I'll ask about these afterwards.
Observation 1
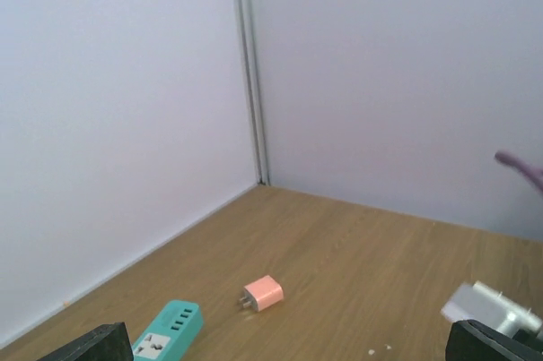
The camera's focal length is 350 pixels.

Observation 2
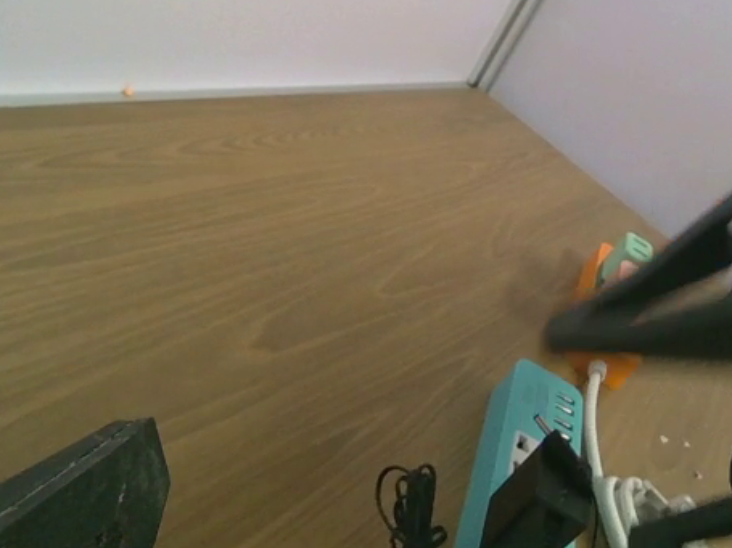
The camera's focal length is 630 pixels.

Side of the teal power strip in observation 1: left.
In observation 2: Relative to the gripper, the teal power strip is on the right.
